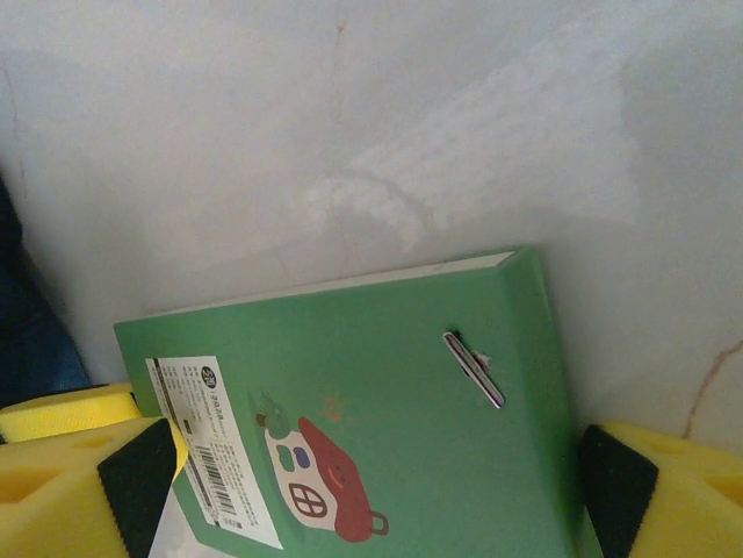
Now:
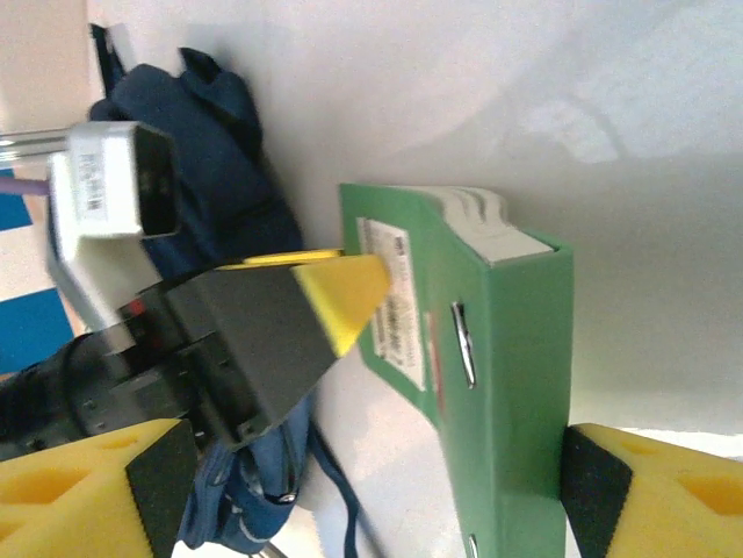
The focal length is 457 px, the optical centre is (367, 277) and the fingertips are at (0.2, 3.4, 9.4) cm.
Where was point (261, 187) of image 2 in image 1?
[22, 303]
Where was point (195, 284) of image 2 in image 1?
out of view
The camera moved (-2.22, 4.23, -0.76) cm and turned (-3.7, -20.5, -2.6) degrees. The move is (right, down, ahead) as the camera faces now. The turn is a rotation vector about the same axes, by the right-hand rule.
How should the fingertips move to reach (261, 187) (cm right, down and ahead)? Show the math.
In image 1: (22, 303)
Lens distortion: small
With the camera's turn undone = (22, 303) rotated by (3.7, 20.5, 2.6) degrees = (231, 262)
Disparity in y = 262 - 187 = 75 px
Pixels from centre = 262 - 277 = -15 px
Depth = (focal length * move down - pixels from centre * move ahead) / disparity = (457 * 4.23 - (-15) * (-0.76)) / 75 = (1933.11 - 11.4) / 75 = 1921.71 / 75 = 25.6 cm
Right of the camera = (x - centre x) * depth / focal length = (261 - 367) * 25.6 / 457 = -5.9 cm
Down from the camera = (y - centre y) * depth / focal length = (187 - 277) * 25.6 / 457 = -5.0 cm
From the fingertips = (right, down, depth) - fingertips = (-5.9, -5.0, 25.6) - (0.2, 3.4, 9.4) = (-6.1, -8.4, 16.2) cm
Would the fingertips close on that exact spot? no
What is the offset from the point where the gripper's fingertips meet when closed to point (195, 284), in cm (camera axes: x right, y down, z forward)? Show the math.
In image 1: out of view, so can't triangulate
Depth by eye: about 15.3 cm
Right of the camera = (x - centre x) * depth / focal length = (195 - 367) * 15.3 / 457 = -5.8 cm
Down from the camera = (y - centre y) * depth / focal length = (284 - 277) * 15.3 / 457 = 0.2 cm
From the fingertips = (right, down, depth) - fingertips = (-5.8, 0.2, 15.3) - (0.2, 3.4, 9.4) = (-6.0, -3.2, 5.9) cm
Would the fingertips close on that exact spot? no
